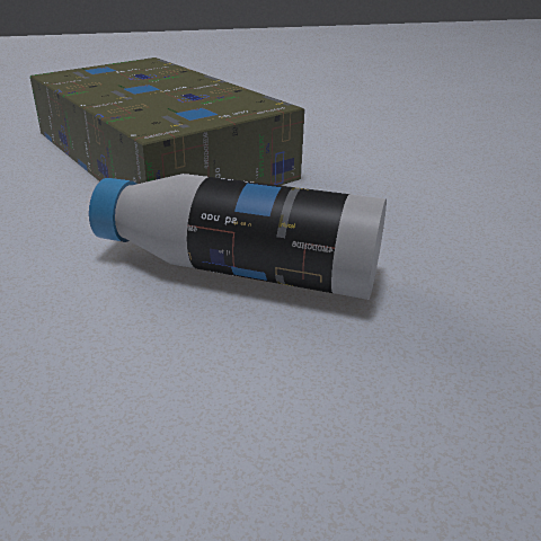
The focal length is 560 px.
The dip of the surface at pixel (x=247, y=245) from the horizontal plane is 78 deg.
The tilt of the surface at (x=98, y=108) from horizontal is 1 deg.
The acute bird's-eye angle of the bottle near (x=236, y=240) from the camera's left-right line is 16 deg.
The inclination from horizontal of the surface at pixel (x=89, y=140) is 90 deg.
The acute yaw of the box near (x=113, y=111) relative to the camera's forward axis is 38 deg.
